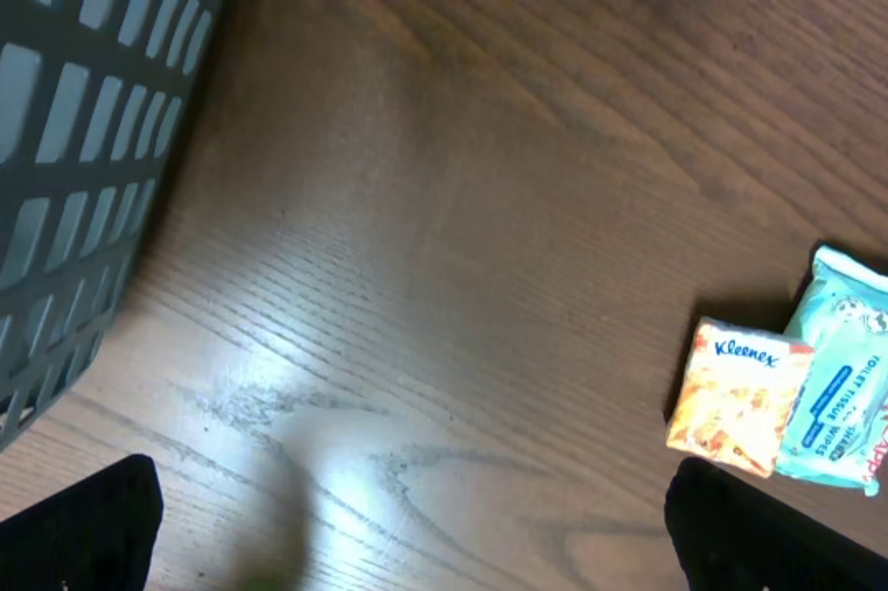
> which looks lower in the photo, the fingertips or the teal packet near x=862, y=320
the fingertips
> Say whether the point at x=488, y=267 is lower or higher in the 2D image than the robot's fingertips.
higher
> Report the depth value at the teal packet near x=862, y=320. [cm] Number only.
27.8
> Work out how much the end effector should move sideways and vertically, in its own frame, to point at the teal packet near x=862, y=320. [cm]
23.7 to the right, 6.1 down
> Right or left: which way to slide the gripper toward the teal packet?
right
